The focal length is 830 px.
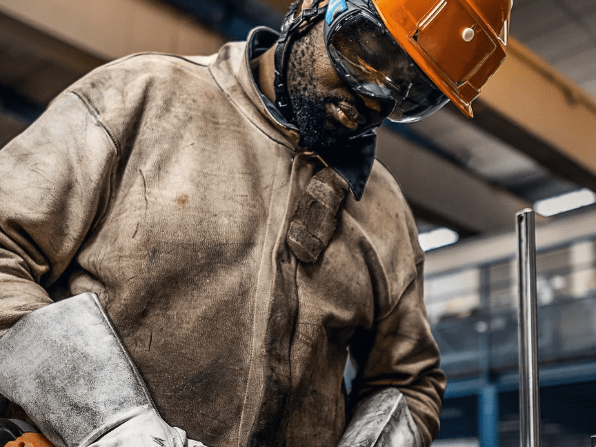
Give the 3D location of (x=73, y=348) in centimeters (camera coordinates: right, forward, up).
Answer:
(-30, 112, -17)

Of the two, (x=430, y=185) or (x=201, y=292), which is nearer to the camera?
(x=201, y=292)

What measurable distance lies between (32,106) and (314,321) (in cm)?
828

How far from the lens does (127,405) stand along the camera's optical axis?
3.66ft

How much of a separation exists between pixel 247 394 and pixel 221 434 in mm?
75

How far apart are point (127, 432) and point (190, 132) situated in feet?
1.79

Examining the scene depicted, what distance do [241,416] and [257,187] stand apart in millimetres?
388

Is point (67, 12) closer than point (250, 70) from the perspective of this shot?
No

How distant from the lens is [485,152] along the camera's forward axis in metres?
10.1

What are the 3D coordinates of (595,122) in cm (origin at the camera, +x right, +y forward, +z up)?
(275, 765, 92)

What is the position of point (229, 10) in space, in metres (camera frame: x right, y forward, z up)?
(-0.58, 7.37, 1.82)

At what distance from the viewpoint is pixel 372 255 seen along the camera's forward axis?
1546 mm

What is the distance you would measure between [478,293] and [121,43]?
5.74m

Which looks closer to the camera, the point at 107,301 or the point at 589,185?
the point at 107,301

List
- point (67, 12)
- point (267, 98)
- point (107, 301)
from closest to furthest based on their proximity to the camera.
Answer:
1. point (107, 301)
2. point (267, 98)
3. point (67, 12)

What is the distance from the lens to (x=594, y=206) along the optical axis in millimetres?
10618

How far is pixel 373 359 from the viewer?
1.65 meters

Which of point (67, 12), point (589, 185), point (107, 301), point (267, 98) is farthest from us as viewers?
point (589, 185)

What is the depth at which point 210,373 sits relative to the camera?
1314 millimetres

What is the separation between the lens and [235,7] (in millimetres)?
7409

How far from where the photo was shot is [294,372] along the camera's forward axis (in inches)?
54.3

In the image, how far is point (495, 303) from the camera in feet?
30.4

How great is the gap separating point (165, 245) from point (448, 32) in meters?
0.61
